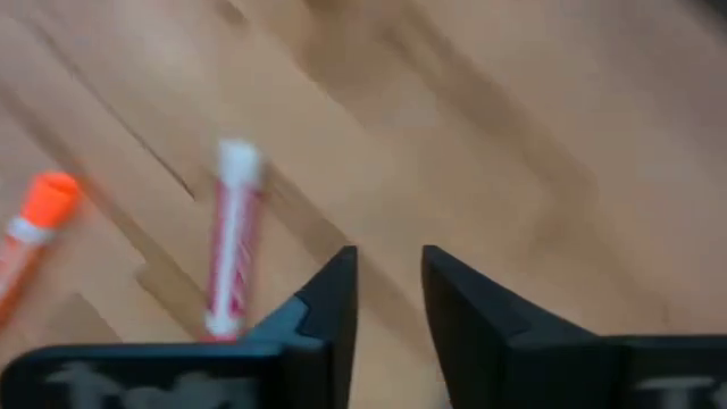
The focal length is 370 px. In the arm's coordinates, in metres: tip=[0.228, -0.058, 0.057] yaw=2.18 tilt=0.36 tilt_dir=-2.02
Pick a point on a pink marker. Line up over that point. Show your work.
Pink marker: pixel (233, 232)
Spot straight below the gripper: (410, 233)
Gap right in the image ≈ -0.087 m
Gap up in the image ≈ 0.000 m
Image right, in the arm's axes = (cos(yaw), sin(yaw)) = (cos(2.18), sin(2.18)) = (-0.572, 0.820)
Image up, in the arm's axes = (-sin(yaw), cos(yaw)) = (-0.820, -0.572)
Move = gap right × image right + gap up × image up = -0.087 × (-0.572, 0.820) + 0.000 × (-0.820, -0.572) = (0.050, -0.071) m
Target = tip + move = (0.228, -0.058) + (0.050, -0.071) = (0.278, -0.129) m
Distance to move = √(0.050² + (-0.071)²) = 0.087 m
Lined up before the move (within 0.02 m)? 0.087 ≥ 0.02, so no
